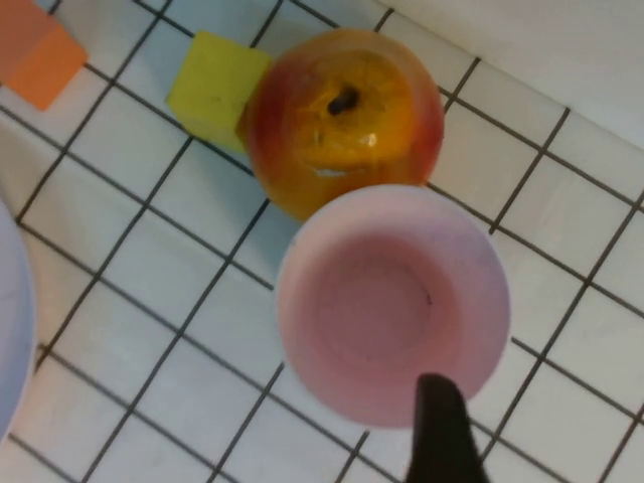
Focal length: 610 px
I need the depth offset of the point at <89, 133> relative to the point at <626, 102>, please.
2.2 inches

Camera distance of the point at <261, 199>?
12.5 inches

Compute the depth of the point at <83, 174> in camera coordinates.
12.7 inches

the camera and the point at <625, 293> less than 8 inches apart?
no

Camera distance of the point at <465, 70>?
12.6 inches

